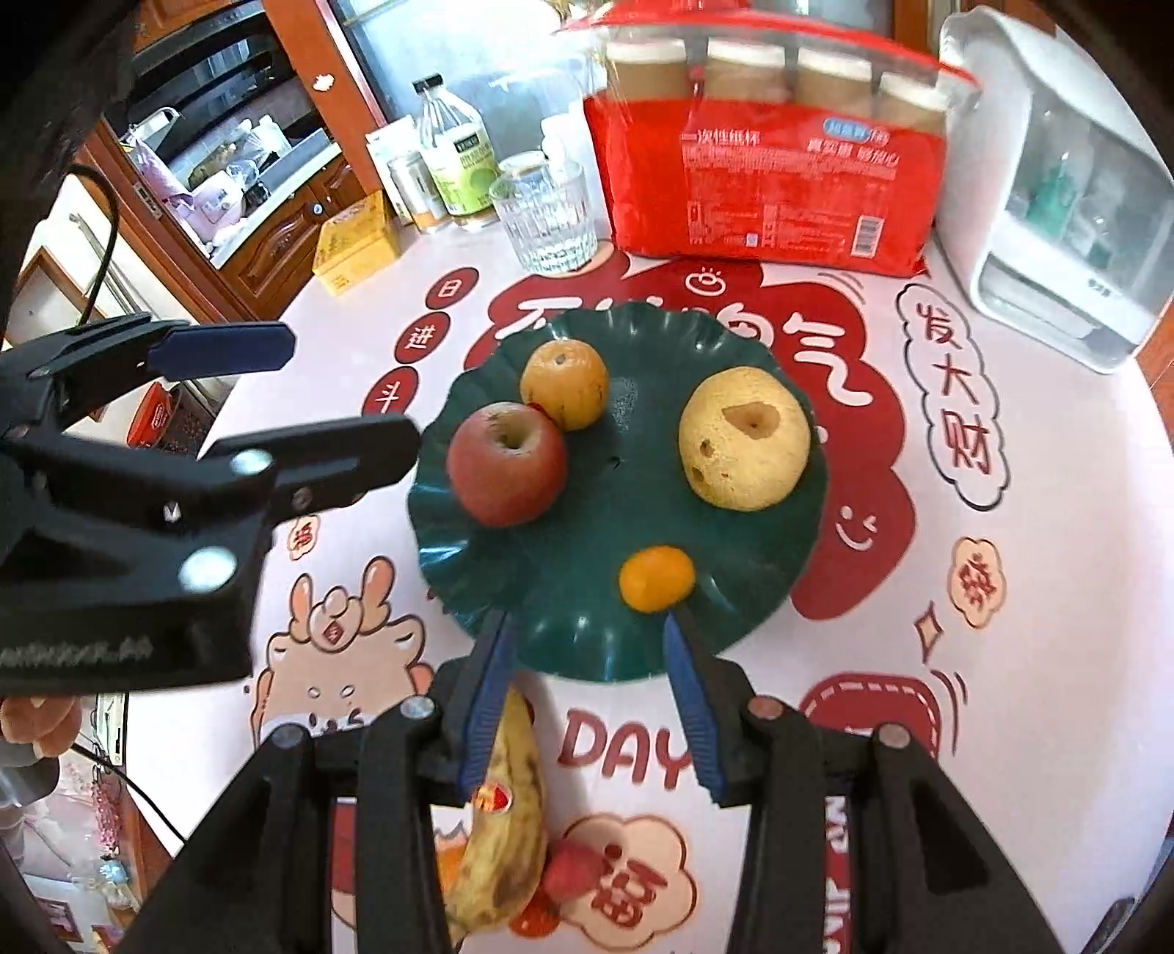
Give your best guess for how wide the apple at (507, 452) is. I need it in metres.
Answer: Something like 0.063m.
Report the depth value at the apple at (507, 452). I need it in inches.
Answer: Its depth is about 8.5in.
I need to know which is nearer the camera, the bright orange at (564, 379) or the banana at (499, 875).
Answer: The nearer one is the banana.
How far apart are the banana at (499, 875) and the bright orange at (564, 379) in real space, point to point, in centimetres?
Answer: Just about 24.5cm.
